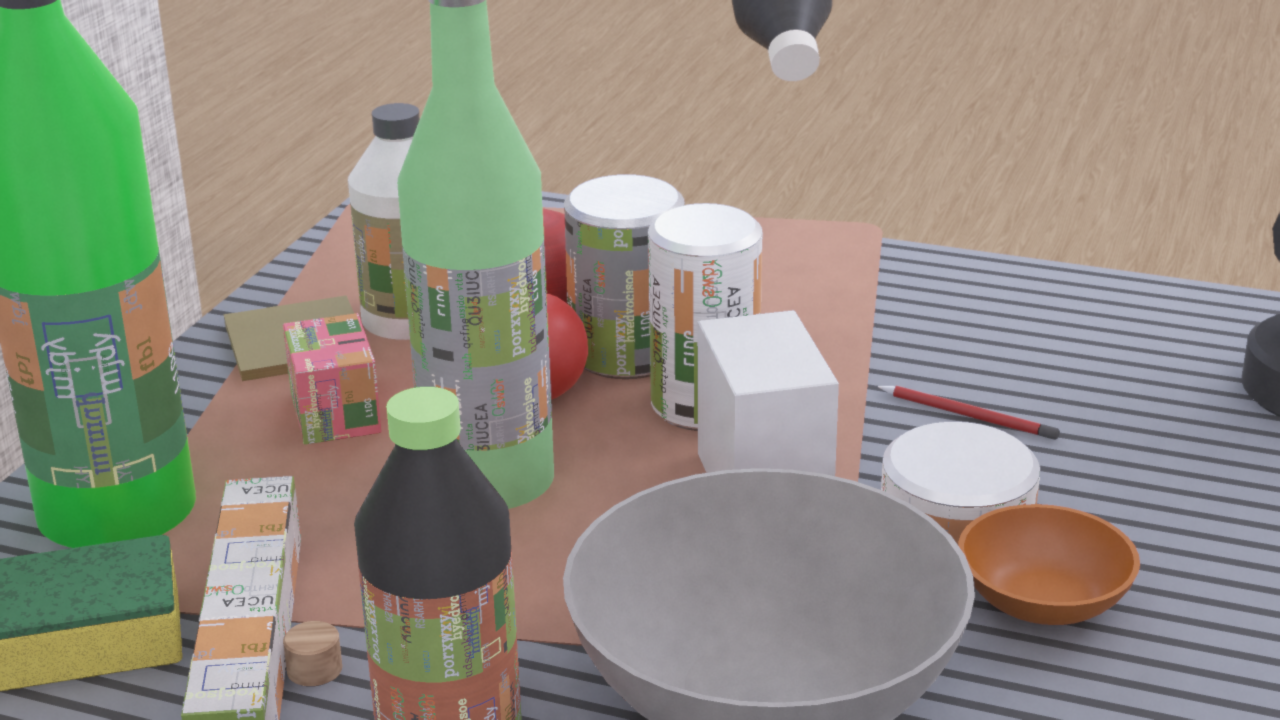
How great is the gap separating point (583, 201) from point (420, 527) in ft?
1.346

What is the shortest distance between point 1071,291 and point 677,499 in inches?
17.53

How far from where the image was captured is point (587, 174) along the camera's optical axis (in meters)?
3.015

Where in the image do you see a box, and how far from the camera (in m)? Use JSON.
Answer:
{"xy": [764, 396], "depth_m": 1.008}

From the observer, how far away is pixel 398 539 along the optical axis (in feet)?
2.633

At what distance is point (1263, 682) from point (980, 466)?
18.9 cm

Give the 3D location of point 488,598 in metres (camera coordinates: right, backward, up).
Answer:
(-0.065, -0.823, -0.102)

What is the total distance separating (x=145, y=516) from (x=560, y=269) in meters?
0.321

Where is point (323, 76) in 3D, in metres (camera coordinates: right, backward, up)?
(-0.565, -3.423, 0.506)

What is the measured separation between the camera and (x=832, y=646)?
0.949 metres

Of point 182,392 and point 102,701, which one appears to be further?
point 182,392

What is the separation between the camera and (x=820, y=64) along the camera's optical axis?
343.6cm

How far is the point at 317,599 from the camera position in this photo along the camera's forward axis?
1000mm

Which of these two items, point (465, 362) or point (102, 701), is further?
point (465, 362)

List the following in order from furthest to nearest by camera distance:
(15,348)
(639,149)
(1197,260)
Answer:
1. (639,149)
2. (1197,260)
3. (15,348)

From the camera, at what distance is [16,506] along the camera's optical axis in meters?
1.085

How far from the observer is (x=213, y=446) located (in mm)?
1137

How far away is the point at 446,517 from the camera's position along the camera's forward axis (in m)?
0.802
